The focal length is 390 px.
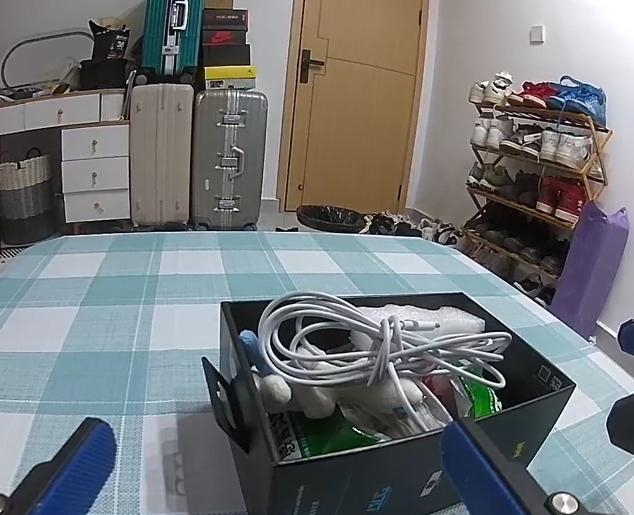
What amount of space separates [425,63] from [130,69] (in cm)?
185.9

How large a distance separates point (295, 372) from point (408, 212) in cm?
266.9

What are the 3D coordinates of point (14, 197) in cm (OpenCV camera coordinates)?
(-144.6, -34.9, 145.7)

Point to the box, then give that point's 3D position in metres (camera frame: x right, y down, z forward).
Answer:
[346, 495], at (0.013, 0.090, 0.129)

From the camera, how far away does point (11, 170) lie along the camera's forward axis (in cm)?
139.8

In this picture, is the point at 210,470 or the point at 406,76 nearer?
the point at 210,470

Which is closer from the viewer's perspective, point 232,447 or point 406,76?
point 232,447

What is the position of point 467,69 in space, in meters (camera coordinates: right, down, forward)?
(0.933, -1.168, 2.063)

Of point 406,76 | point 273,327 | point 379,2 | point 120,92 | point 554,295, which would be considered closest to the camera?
point 273,327

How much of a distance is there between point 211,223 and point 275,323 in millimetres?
1767

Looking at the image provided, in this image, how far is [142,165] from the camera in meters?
1.670

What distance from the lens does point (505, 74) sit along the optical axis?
1.527 meters

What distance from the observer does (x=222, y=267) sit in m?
0.447

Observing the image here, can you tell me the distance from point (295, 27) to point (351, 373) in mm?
2396

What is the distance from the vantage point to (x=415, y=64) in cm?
237.2

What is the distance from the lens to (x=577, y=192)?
123.9 cm

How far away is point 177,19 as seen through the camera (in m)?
1.494

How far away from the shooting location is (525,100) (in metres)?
1.369
